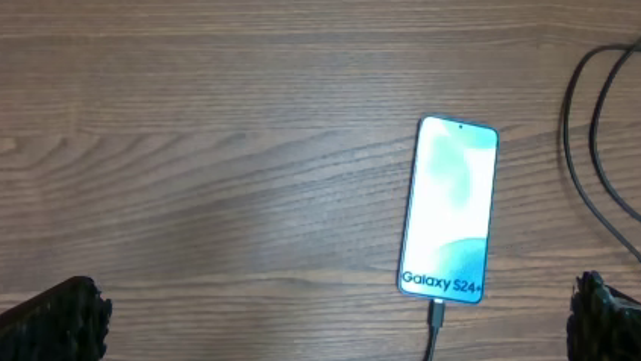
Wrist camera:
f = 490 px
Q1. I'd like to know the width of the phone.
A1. 76 mm

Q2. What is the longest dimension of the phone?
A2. 157 mm

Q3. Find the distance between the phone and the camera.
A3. 446 mm

